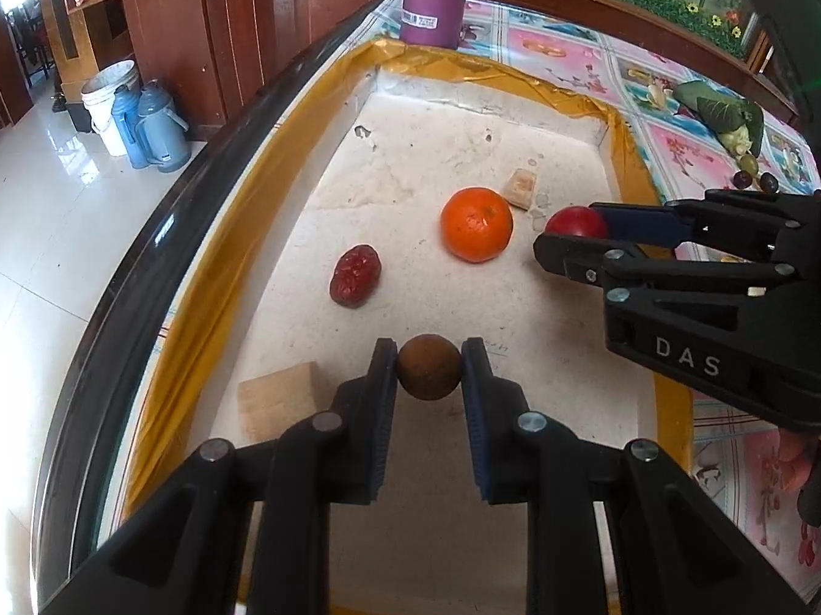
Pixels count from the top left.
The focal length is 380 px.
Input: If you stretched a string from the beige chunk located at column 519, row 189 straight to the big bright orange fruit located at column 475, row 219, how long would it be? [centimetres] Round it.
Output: Roughly 5 cm
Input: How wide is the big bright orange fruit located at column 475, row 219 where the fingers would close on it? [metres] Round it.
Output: Roughly 0.03 m
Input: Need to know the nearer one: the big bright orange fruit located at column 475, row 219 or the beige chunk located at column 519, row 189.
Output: The big bright orange fruit
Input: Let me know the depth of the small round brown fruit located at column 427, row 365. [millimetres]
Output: Roughly 108 mm
